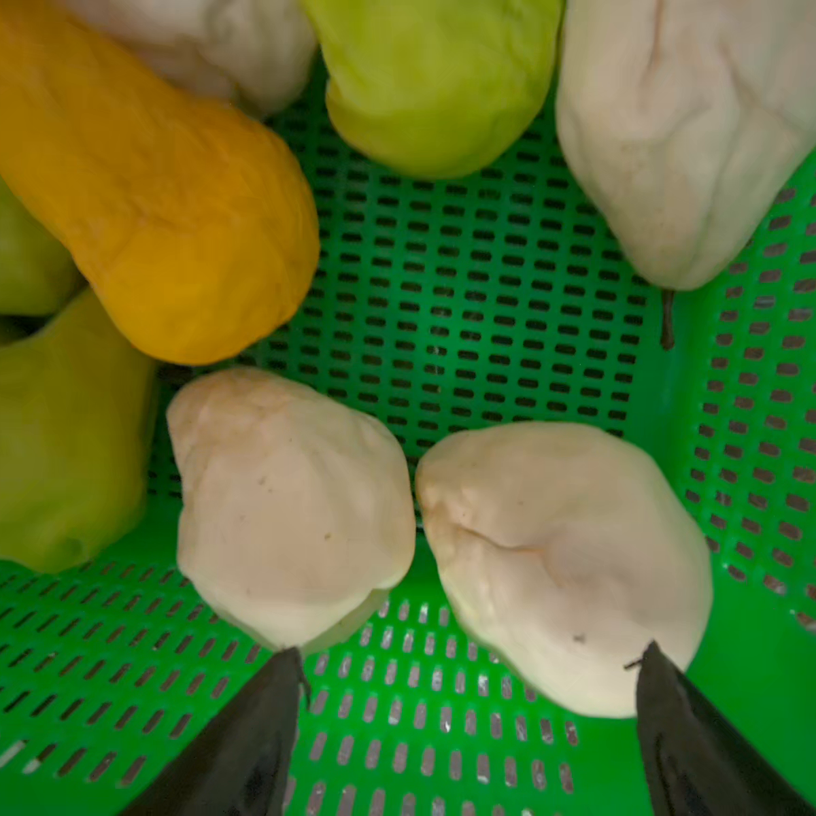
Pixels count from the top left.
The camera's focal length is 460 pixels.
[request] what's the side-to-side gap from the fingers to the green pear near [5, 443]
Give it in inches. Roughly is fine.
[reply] Left by 5 inches
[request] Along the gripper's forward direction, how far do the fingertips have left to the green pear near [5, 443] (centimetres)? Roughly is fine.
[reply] 3 centimetres
